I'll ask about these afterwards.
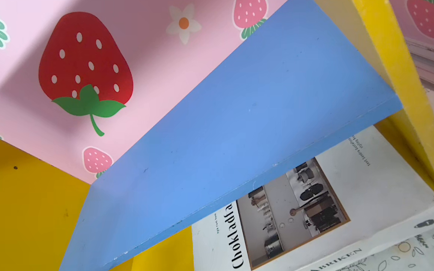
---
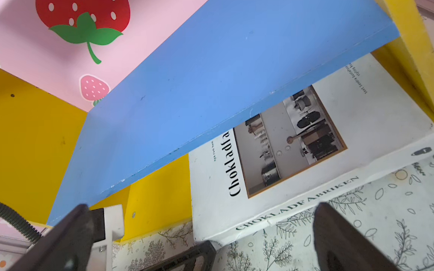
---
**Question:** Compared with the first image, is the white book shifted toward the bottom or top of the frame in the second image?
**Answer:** top

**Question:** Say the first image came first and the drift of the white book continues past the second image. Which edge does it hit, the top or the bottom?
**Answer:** the top

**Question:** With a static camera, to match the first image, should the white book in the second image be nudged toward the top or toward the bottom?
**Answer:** toward the bottom

